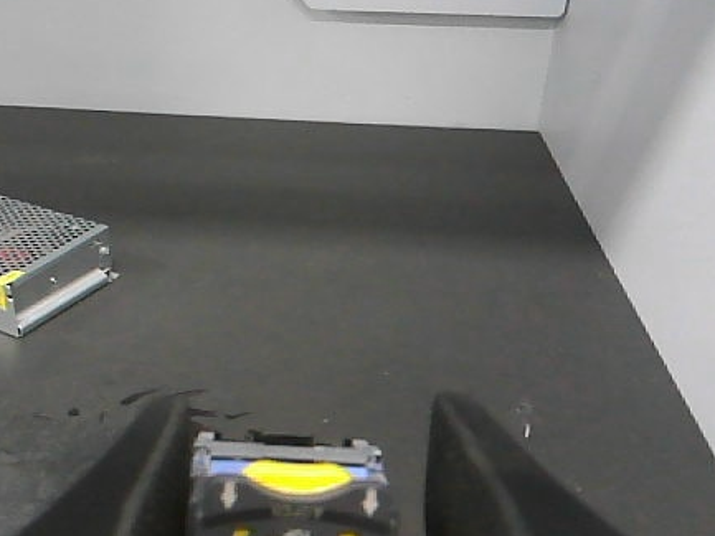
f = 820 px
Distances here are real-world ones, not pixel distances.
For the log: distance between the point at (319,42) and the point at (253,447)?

83.1 centimetres.

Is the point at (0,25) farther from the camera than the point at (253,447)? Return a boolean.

True

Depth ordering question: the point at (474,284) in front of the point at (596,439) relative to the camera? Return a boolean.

False

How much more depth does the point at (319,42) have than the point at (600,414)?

41.5 centimetres.

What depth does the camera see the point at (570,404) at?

48.9 centimetres.

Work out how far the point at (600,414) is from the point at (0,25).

76.2 centimetres.

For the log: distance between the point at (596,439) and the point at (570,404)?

3.2 centimetres.

